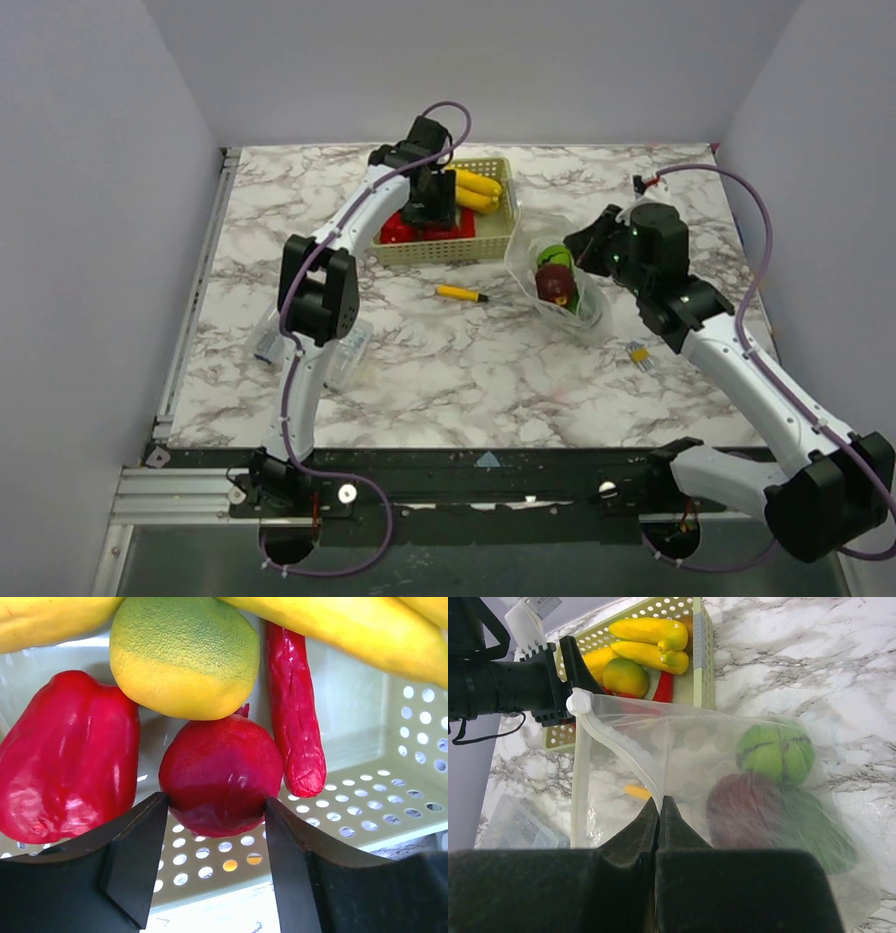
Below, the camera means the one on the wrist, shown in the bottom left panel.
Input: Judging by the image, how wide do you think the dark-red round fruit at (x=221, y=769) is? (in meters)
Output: Approximately 0.062 meters
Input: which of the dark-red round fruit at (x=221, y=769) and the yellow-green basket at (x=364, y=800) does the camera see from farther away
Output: The yellow-green basket
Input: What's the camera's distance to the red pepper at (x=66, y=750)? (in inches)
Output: Approximately 5.2 inches
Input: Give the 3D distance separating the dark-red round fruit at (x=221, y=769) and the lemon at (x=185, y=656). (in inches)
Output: Approximately 2.0 inches
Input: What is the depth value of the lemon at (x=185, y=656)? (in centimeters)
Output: Approximately 11.1 centimeters
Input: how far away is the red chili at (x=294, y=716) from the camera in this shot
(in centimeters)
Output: Approximately 17.0 centimeters
